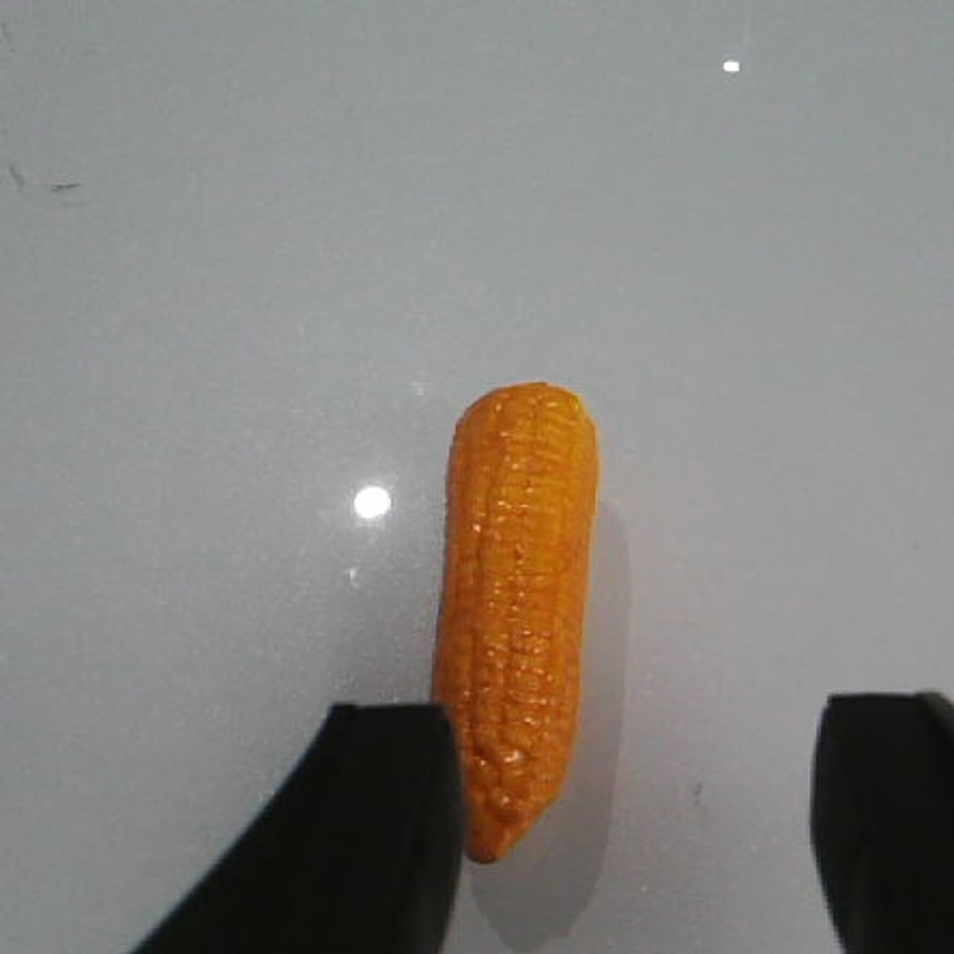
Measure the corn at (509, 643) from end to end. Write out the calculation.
Actual size ≈ 13.2 cm
Opposite edges: (495, 859), (528, 385)
Apparent size = sqrt((528 - 495)^2 + (859 - 385)^2) = 475 px
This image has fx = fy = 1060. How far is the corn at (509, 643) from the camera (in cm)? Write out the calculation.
Depth = focal length * actual size / apparent size = 1060 * 13.2 / 475 = 29.5 cm
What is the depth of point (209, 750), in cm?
29.8
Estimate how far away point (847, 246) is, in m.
0.402
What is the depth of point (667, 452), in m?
0.352
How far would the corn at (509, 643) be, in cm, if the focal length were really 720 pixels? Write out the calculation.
Depth = focal length * actual size / apparent size = 720 * 13.2 / 475 = 20.0 cm
